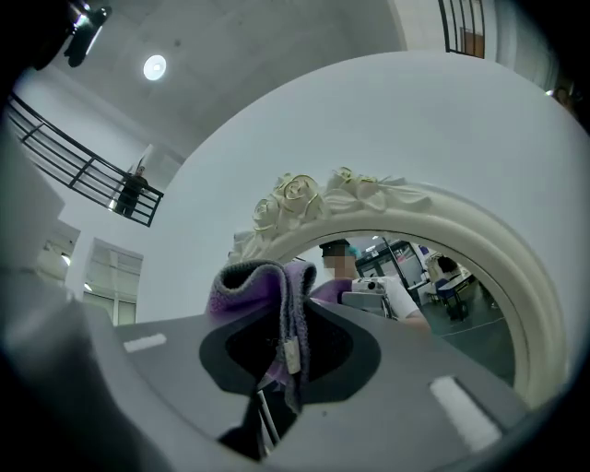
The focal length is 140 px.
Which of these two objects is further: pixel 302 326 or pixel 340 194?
pixel 340 194

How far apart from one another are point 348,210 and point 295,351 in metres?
0.136

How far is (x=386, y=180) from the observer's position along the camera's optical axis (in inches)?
5.11

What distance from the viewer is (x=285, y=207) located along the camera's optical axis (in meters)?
0.173

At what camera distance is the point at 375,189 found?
0.132 m

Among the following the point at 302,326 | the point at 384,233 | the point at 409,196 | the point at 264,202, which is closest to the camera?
the point at 302,326

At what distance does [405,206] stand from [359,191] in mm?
49

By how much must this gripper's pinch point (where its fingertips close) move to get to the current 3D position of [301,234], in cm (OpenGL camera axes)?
(1.6, 4.9, -7.0)

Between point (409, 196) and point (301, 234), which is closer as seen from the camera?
point (409, 196)

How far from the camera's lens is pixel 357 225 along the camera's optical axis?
15.3cm

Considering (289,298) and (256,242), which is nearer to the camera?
(289,298)

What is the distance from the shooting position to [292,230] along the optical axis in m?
0.177

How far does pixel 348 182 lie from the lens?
14.2 centimetres

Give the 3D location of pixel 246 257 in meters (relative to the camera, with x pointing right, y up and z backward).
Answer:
(-0.070, -0.038, -0.194)

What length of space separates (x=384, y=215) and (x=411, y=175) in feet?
0.200

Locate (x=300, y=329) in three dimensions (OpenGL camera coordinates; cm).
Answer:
(0.3, -6.1, -7.7)

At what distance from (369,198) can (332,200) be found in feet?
0.132

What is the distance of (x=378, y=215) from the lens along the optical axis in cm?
13.2

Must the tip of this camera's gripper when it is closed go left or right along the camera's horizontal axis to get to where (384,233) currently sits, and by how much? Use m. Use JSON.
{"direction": "right", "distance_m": 0.112}

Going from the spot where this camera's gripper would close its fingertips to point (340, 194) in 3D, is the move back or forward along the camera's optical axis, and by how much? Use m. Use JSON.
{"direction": "forward", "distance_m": 0.042}

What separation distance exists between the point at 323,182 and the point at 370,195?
0.224ft

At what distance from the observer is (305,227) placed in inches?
6.73

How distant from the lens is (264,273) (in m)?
0.086

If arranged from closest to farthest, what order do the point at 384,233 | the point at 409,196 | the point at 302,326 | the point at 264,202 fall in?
the point at 302,326 → the point at 409,196 → the point at 384,233 → the point at 264,202

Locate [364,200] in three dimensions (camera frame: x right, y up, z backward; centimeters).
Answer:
(7.4, 3.3, -13.7)

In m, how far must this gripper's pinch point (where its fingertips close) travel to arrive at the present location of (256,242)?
0.104

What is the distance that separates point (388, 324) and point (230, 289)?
3.80 inches
